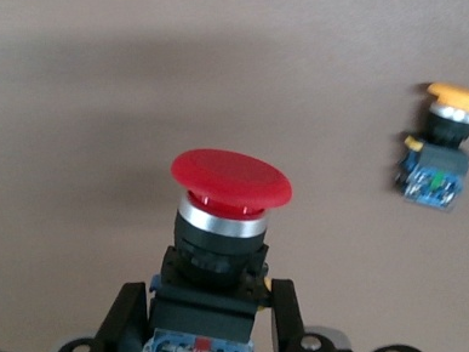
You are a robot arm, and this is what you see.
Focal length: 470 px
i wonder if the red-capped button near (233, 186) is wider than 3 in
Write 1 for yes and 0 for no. 0
